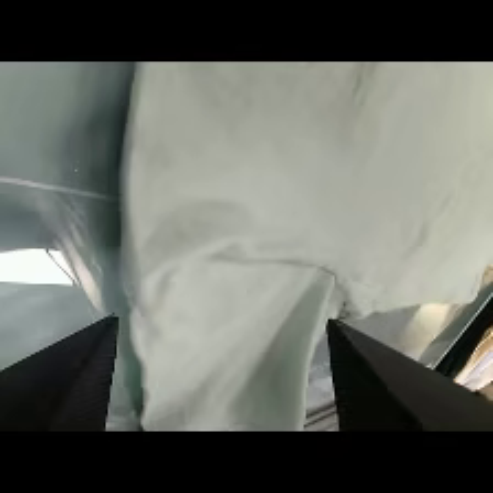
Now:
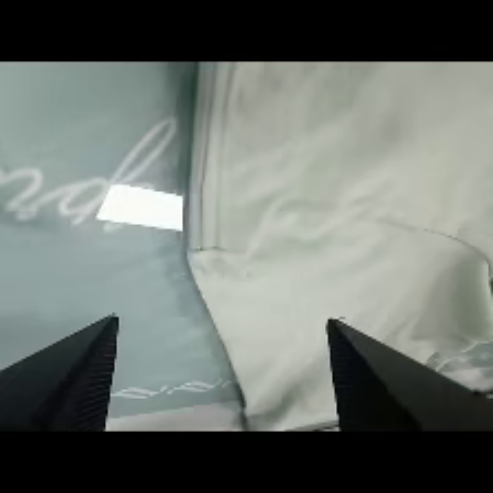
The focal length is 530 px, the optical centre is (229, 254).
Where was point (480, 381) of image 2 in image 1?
hidden
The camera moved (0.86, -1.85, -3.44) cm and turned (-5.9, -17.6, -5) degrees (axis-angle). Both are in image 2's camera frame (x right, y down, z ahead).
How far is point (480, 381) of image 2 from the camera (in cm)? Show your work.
Match in image 1: hidden, so can't triangulate
Estimated depth ≈ 54.2 cm
